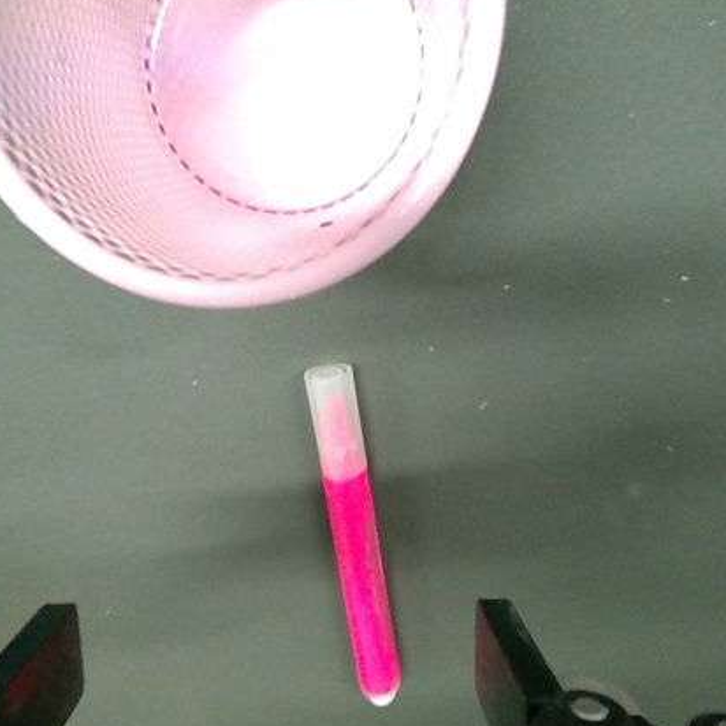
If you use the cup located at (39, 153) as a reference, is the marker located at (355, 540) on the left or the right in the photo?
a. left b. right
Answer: b. right
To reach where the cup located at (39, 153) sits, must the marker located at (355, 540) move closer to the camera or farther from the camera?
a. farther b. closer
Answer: b. closer
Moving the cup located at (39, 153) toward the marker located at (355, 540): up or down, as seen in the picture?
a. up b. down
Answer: b. down
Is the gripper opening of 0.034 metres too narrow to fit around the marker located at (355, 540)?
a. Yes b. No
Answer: b. No
